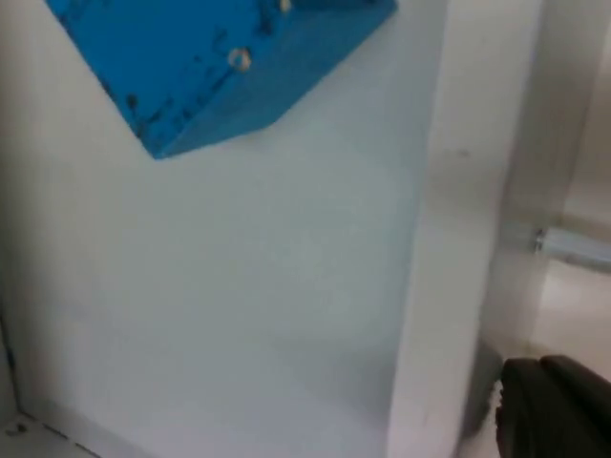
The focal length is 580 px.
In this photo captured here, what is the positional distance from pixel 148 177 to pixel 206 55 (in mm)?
108

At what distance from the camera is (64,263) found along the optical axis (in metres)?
0.270

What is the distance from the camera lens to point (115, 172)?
0.230 metres

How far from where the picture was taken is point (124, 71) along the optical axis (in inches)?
5.24

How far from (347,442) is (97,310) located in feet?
0.427

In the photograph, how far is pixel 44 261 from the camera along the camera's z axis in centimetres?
27.9

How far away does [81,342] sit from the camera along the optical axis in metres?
0.282

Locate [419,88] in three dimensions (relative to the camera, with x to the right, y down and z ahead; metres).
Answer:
(0.029, -0.040, 0.154)

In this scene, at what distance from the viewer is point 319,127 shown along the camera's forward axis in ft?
0.580

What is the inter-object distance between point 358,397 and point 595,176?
0.107 meters

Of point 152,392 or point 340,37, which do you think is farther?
point 152,392

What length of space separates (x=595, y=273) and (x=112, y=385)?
0.222m

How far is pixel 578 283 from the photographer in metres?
0.142

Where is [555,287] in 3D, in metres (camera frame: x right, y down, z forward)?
(0.061, 0.012, 0.146)

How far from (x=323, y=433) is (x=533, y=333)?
9.5 cm

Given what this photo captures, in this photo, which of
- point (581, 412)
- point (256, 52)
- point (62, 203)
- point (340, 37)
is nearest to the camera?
point (581, 412)

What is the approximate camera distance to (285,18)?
113 mm

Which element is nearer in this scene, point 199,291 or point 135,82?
point 135,82

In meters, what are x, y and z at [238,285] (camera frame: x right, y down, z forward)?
(-0.026, 0.017, 0.216)

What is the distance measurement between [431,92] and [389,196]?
0.031 meters

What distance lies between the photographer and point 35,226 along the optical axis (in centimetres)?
27.3

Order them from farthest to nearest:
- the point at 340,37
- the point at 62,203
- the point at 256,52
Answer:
1. the point at 62,203
2. the point at 340,37
3. the point at 256,52

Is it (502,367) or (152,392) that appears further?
(152,392)
